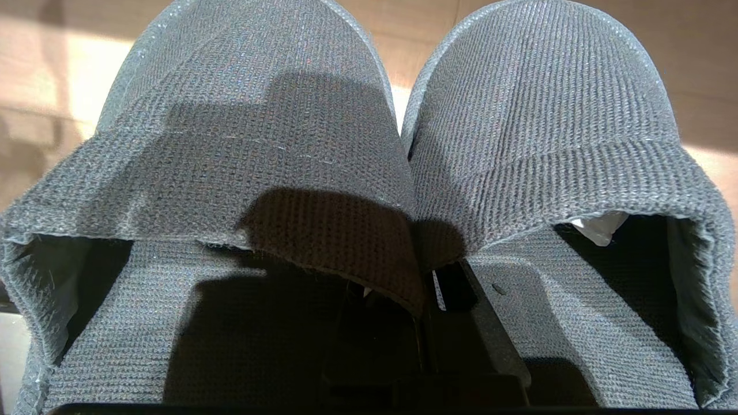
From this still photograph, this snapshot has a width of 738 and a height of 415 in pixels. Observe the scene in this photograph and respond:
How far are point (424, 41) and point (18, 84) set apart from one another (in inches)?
22.04

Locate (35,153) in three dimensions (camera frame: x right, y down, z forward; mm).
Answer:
(-466, -75, 511)

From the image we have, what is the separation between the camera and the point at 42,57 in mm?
502

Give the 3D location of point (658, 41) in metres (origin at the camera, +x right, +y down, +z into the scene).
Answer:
(0.416, -0.240, 0.533)

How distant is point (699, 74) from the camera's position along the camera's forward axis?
53.8 cm

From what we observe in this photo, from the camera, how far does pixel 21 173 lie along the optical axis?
51.1 cm

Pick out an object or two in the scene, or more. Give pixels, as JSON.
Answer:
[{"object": "slippers", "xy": [369, 143]}]

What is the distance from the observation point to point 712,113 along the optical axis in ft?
1.784

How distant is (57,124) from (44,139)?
0.090ft

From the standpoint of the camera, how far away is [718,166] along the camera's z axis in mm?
549

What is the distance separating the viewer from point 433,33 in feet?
1.705

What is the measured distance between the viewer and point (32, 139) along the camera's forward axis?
0.509m

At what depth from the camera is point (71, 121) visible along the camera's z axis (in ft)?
1.673
